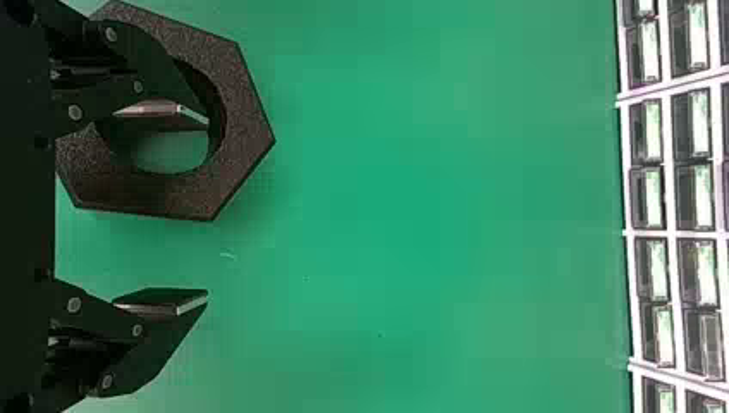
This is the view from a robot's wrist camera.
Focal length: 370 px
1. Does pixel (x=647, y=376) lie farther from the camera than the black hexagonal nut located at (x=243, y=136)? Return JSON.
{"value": true}
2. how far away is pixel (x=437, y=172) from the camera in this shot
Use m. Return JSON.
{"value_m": 0.294}
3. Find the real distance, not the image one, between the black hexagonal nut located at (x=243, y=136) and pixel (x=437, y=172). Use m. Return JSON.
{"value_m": 0.169}
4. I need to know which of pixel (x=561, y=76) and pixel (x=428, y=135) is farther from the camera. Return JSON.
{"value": "pixel (x=561, y=76)"}
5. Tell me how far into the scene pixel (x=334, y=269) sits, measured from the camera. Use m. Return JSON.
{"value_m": 0.244}
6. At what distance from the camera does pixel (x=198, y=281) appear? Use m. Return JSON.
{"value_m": 0.202}
